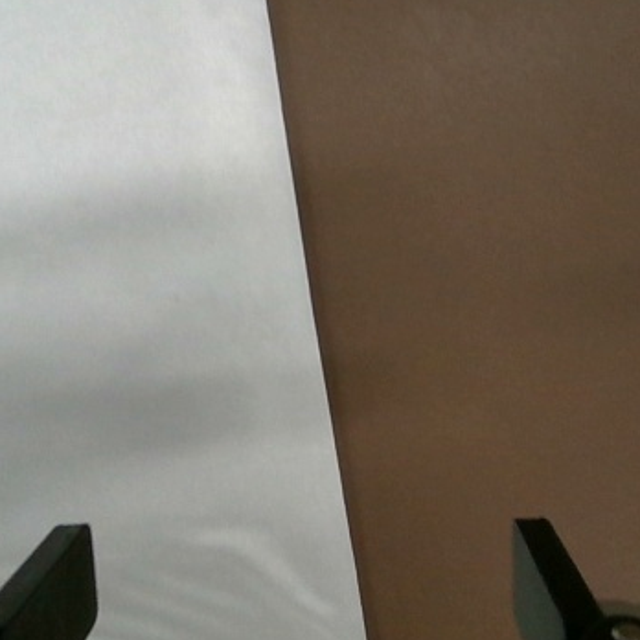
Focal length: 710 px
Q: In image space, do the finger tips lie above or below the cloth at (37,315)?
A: below
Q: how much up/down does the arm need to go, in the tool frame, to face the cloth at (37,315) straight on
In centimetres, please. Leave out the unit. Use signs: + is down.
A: -1.9
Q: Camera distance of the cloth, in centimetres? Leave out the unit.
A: 33.7
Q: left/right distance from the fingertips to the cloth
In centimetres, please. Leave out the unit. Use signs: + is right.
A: -13.8
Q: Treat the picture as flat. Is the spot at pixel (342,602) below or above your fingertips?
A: below
